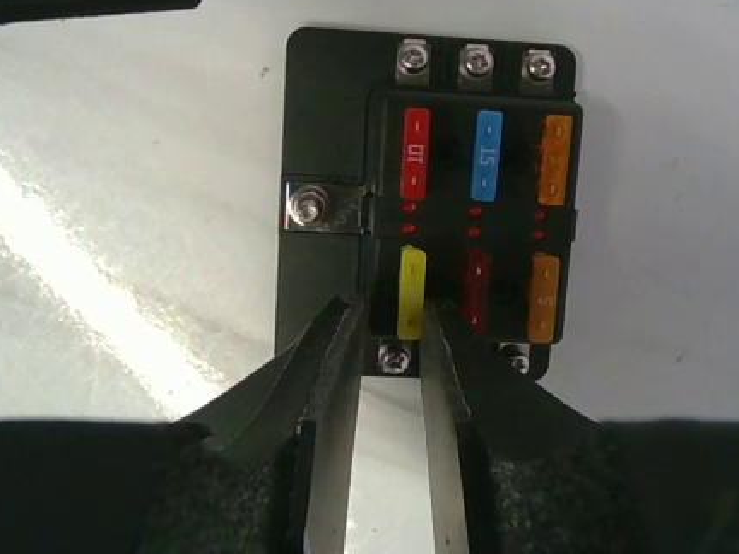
How much is the distance from the surface at (147,281) to the surface at (498,404), in cm? Answer: About 11.6 centimetres
How far is the surface at (498,404) from me, looking through this camera, in cm? Answer: About 8.6 centimetres
Do you think the surface at (431,395) or the surface at (666,236) is closer to the camera? Answer: The surface at (431,395)
